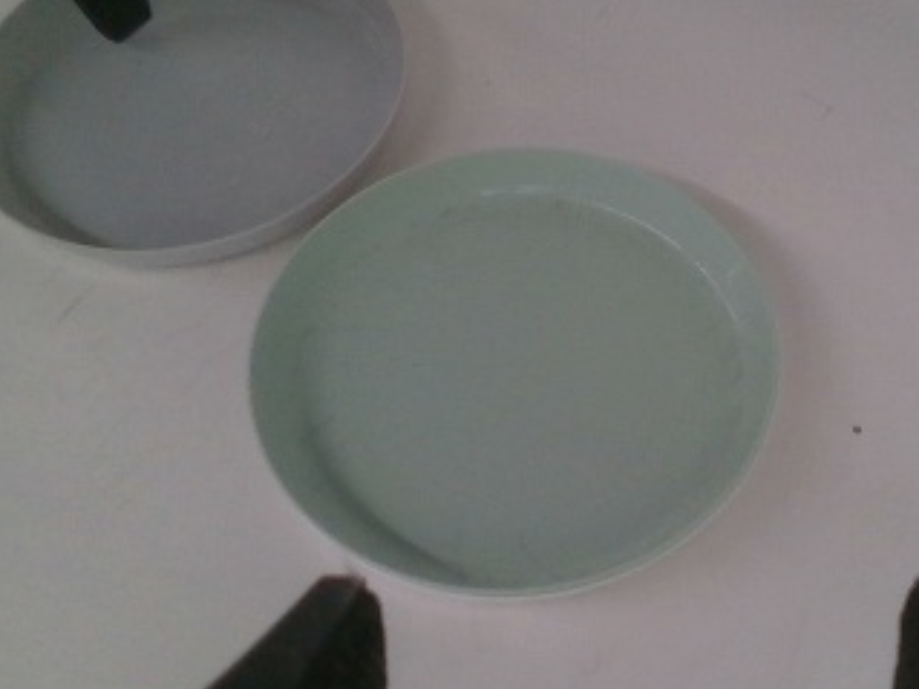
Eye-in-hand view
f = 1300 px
Any idea how wide the mint green bowl is? Round it.
0.18 meters
How far does the camera sit from the mint green bowl? Round it.
0.47 meters
